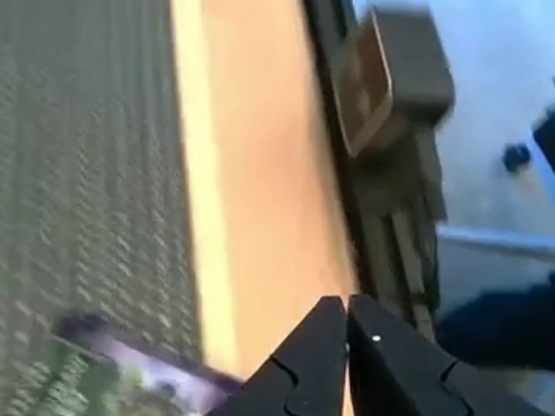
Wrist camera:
**Point (346, 92) nearer to the lens than point (461, 142)?**
Yes

**Point (54, 278) is how far from point (346, 92)? Answer in cm. A rough figure will do. Reply in plain English.**
Point (346, 92) and point (54, 278) are 14 cm apart.

**camera to point (101, 204) distance pls
Answer in cm. A rough figure will do. Reply in plain English.**
Looking through the camera, point (101, 204) is about 21 cm away.

**Determine whether point (114, 40) is positioned farther from the camera than point (54, 278).**
Yes

**What's the depth of point (407, 128) in this frame? Answer in cm. A rough figure will do. Reply in plain English.**
Point (407, 128) sits 20 cm from the camera.

**What is the distance between the camera and point (473, 10)? Answer in cm. A rough figure will do. Reply in plain English.**
The distance between the lens and point (473, 10) is 156 cm.

